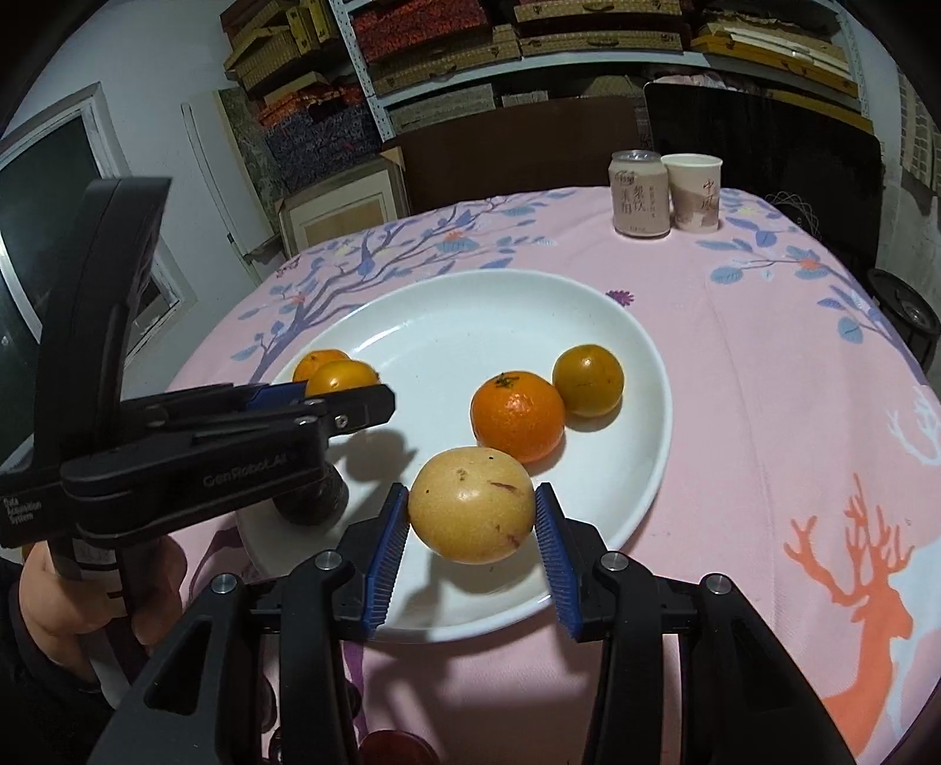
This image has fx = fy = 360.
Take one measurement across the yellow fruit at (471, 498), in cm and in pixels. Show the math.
Real size ≈ 3.8 cm
Opposite edges: (471, 446), (471, 563)
Size in pixels = 563 − 446 = 117 px
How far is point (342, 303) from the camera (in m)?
0.382
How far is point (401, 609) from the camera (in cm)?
13.7
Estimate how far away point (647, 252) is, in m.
0.311
